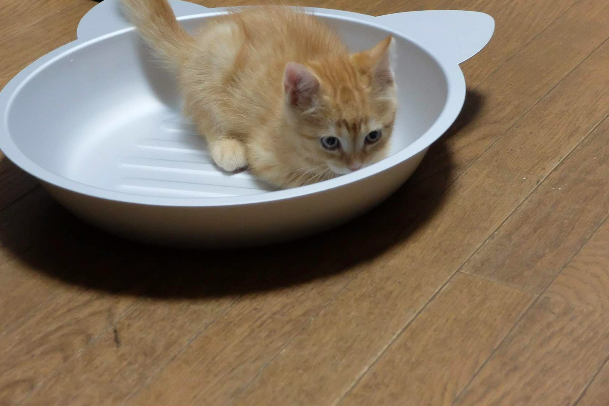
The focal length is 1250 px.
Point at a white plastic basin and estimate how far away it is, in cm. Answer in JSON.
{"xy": [163, 156], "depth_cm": 111.9}
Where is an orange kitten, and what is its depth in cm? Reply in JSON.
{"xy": [271, 88], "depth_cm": 105.8}
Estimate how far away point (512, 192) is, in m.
1.05
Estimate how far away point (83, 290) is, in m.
0.97
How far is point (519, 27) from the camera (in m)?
1.32
